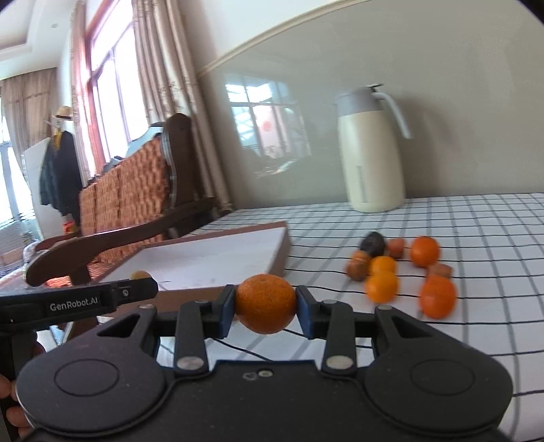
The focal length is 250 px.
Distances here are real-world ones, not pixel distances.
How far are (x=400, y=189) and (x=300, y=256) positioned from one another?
28.8cm

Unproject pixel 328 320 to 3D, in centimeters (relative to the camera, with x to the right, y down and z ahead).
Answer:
(2.4, 3.4, 9.2)

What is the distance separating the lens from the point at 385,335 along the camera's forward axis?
0.07 meters

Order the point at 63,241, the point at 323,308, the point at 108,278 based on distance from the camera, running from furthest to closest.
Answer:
the point at 63,241 > the point at 108,278 > the point at 323,308

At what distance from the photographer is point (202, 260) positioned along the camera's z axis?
48.2 centimetres

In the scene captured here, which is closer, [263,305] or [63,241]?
[263,305]

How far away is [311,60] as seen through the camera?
0.59 meters

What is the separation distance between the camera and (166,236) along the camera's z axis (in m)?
0.82

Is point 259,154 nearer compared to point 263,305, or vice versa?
point 263,305

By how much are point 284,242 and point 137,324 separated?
325mm

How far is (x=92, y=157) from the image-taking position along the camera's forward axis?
1.69 m

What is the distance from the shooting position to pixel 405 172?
0.56 m

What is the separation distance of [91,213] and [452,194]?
1.97 metres

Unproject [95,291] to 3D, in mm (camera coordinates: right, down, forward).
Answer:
(-100, 34, 120)

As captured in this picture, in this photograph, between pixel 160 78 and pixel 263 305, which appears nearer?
pixel 263 305

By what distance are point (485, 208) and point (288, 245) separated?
408 mm

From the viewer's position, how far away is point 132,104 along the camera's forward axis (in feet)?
4.34

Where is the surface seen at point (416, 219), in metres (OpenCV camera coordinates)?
(0.282, -0.024, 0.423)

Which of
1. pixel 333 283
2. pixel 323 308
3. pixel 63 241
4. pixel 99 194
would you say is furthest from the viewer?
pixel 99 194

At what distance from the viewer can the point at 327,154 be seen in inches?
26.50

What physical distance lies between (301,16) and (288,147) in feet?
1.40

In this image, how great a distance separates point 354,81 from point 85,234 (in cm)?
203.9

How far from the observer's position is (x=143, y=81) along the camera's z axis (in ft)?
2.88
